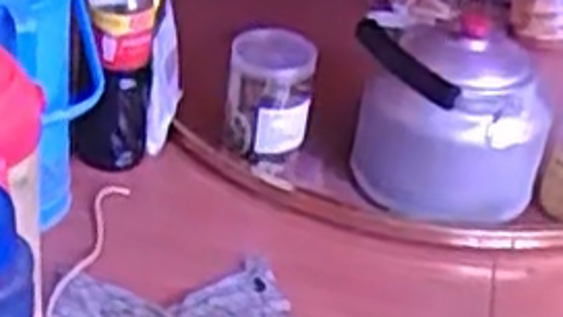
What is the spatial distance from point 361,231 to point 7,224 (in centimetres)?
53.4

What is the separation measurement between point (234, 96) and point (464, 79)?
0.245 m

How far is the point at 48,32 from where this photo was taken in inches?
46.22

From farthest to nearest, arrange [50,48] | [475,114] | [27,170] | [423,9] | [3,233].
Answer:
1. [423,9]
2. [475,114]
3. [50,48]
4. [27,170]
5. [3,233]

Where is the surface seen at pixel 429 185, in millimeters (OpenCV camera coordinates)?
(165, 31, 1407)

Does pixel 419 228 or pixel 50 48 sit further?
pixel 419 228

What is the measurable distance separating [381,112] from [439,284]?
0.710 feet

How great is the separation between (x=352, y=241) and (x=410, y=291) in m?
0.105

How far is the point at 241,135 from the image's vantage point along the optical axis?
1.402m

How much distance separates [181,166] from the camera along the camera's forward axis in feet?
4.642

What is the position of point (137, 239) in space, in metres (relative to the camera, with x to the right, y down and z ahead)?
(-0.153, 0.086, 1.304)

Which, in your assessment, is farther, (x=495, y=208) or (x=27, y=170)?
(x=495, y=208)

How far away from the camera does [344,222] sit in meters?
1.343

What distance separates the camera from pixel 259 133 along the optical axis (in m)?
1.380

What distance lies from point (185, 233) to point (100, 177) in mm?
122

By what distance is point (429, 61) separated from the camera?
134.8 cm

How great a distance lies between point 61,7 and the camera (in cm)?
118.6

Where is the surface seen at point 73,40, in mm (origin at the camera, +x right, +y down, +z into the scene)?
(-201, -115, 1188)

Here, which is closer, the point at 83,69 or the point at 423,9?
the point at 83,69

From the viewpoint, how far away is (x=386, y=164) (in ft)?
4.660

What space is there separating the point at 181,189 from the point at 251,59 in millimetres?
169

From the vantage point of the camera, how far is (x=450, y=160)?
137.0 cm

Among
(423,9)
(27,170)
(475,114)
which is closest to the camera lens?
(27,170)
